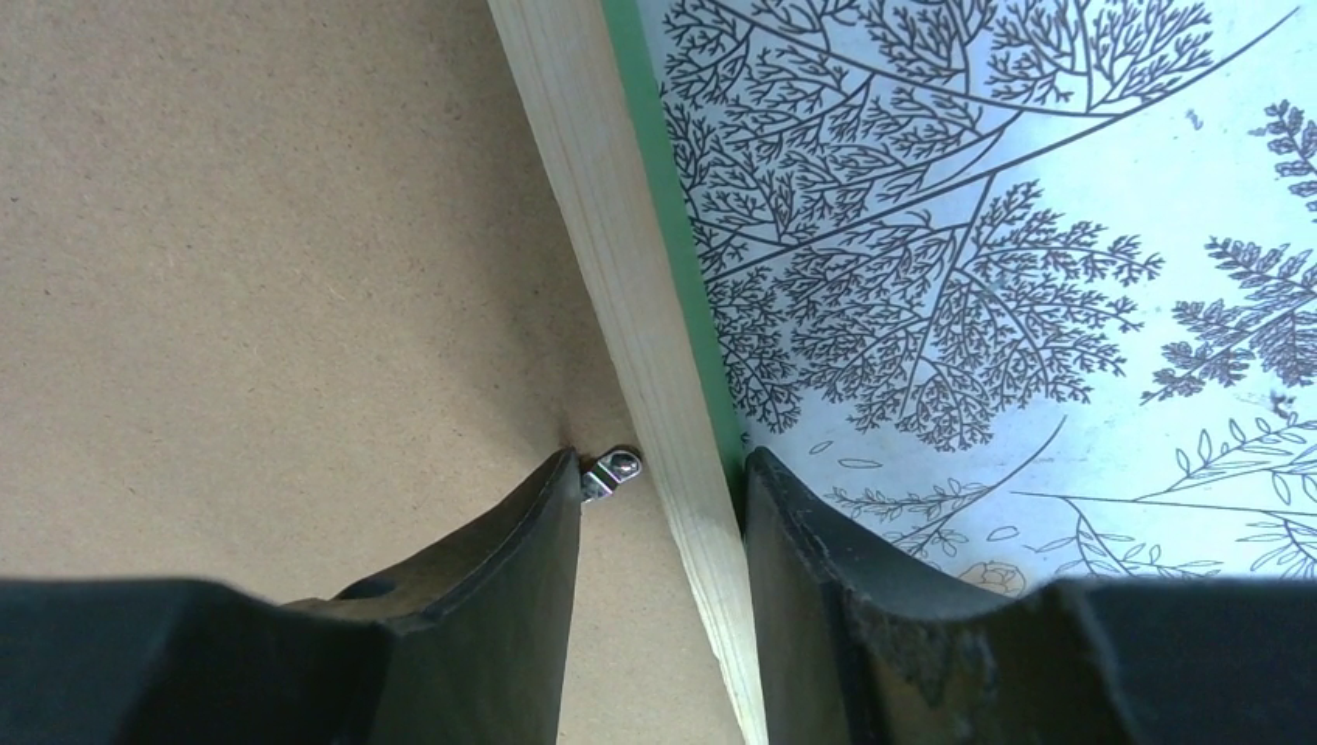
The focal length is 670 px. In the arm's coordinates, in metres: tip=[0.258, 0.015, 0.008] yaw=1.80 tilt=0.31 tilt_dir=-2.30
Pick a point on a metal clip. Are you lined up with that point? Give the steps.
Metal clip: at (611, 466)
Where the gripper would land: (661, 462)
Error right in the picture: about -0.013 m
Error up in the picture: about -0.009 m
Picture right, in the arm's axes = (cos(yaw), sin(yaw)) = (cos(1.80), sin(1.80)) = (-0.227, 0.974)
Picture up, in the arm's axes = (-sin(yaw), cos(yaw)) = (-0.974, -0.227)
Move = error right * picture right + error up * picture up = -0.013 * (-0.227, 0.974) + (-0.009) * (-0.974, -0.227) = (0.012, -0.011) m
Goal = tip + move = (0.258, 0.015) + (0.012, -0.011) = (0.270, 0.004) m
Length of the move = sqrt(0.012^2 + (-0.011)^2) = 0.016 m
Lined up (within 0.02 m)? 0.016 < 0.02, so yes
